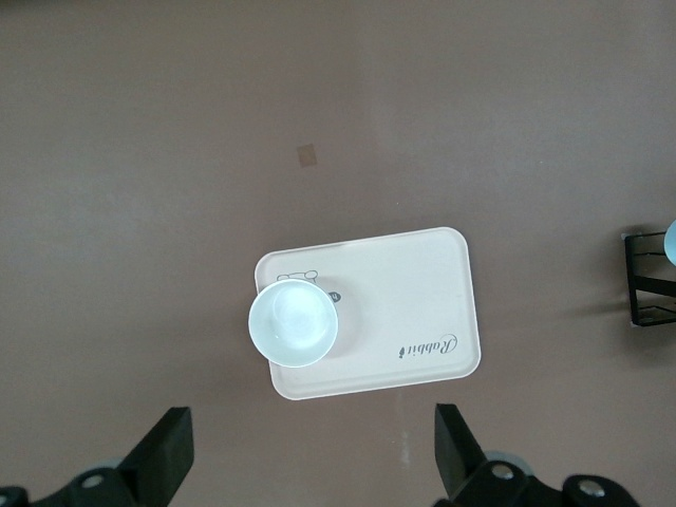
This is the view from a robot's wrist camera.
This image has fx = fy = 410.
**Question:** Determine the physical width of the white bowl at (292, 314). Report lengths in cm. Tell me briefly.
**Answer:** 11.8 centimeters wide.

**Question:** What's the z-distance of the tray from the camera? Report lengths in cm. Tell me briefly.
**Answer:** Approximately 58.7 centimeters.

